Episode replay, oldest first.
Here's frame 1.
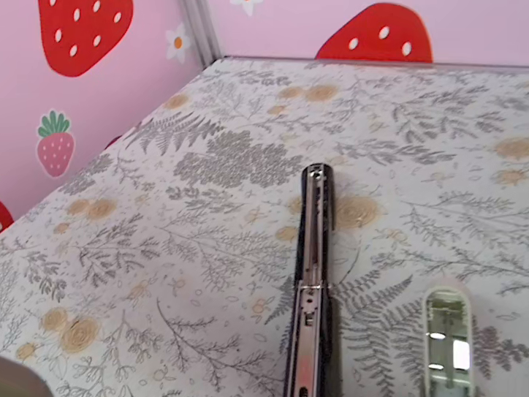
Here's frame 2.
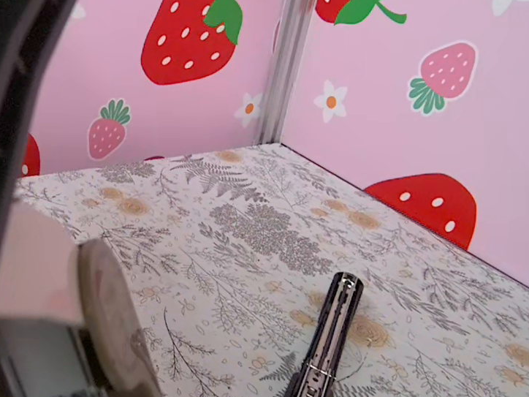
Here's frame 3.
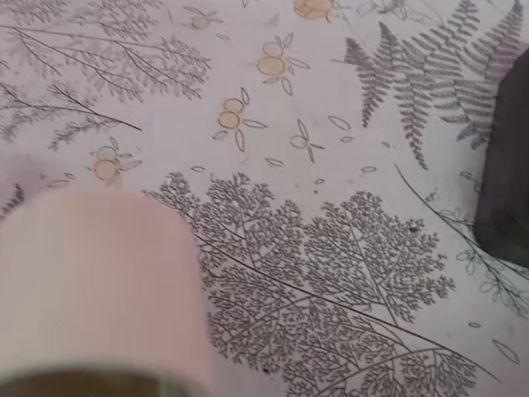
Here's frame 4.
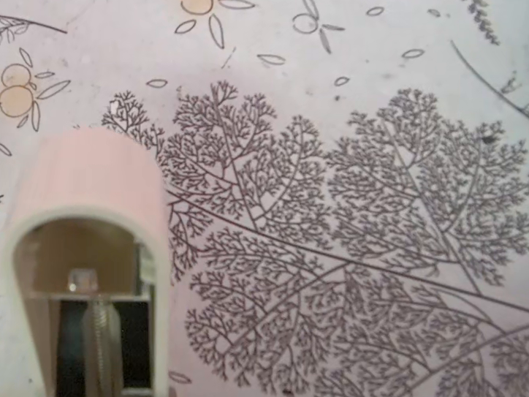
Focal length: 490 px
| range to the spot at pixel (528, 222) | 15 cm |
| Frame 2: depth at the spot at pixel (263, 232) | 63 cm |
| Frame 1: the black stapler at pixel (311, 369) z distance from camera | 34 cm |
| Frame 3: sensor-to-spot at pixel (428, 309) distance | 21 cm |
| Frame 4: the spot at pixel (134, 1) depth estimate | 14 cm |
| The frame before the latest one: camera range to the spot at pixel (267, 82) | 25 cm |
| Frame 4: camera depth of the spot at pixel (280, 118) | 14 cm |
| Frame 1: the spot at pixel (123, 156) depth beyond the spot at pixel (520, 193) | 19 cm |
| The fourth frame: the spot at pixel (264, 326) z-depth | 12 cm |
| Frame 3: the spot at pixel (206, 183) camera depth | 22 cm |
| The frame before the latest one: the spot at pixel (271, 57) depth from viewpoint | 25 cm |
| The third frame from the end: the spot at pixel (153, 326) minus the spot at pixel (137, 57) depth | -27 cm |
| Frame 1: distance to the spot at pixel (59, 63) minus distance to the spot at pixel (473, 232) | 22 cm |
